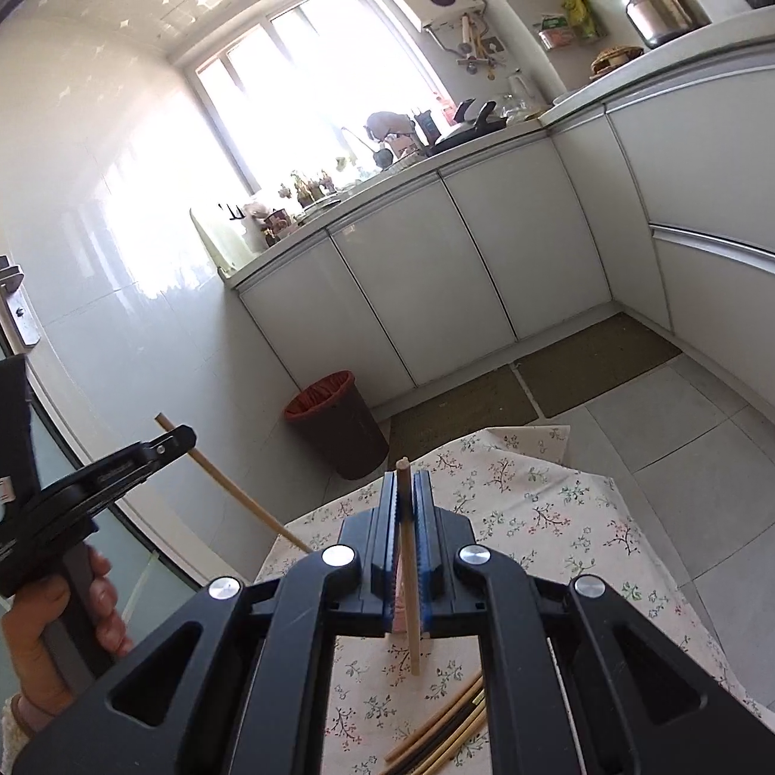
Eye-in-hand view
The physical width of the red-rimmed bin comes out to 218 mm.
The distance between the lens and the floral cloth is 407 mm.
The actual length of the red-rimmed bin is close to 372 mm.
The camera sees the red-rimmed bin at a depth of 1083 mm.
A string stretched from the floral cloth located at 563,523 to the red-rimmed bin located at 328,412 would measure 807 mm.
